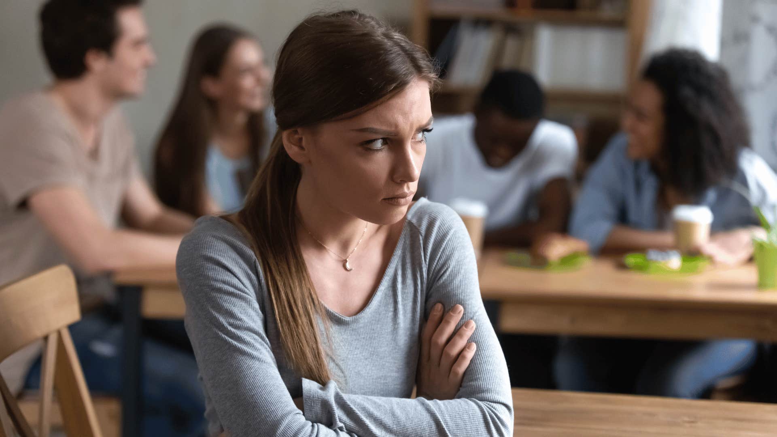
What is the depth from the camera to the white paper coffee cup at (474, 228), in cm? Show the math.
Edge pixels: (451, 201), (480, 256)
True size across the line of sight ≈ 16.9 cm
Size in the image = √((480 − 451)² + (256 − 201)²) = 62 px
Focal length ≈ 780 px
Depth = focal length × true size / size in the image = 780 × 16.9 / 62 = 212.6 cm
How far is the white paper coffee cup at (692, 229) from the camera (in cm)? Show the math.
Edge pixels: (692, 204), (692, 254)
True size across the line of sight ≈ 13.1 cm
Size in the image = 254 − 204 = 50 px
Depth = focal length × true size / size in the image = 780 × 13.1 / 50 = 204.4 cm
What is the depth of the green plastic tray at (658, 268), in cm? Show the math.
Edge pixels: (623, 262), (706, 266)
True size across the line of sight ≈ 21.4 cm
Size in the image = √((706 − 623)² + (266 − 262)²) = 83 px
Depth = focal length × true size / size in the image = 780 × 21.4 / 83 = 201.1 cm
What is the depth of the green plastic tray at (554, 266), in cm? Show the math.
Edge pixels: (503, 260), (587, 261)
True size across the line of sight ≈ 22.1 cm
Size in the image = √((587 − 503)² + (261 − 260)²) = 84 px
Depth = focal length × true size / size in the image = 780 × 22.1 / 84 = 205.2 cm
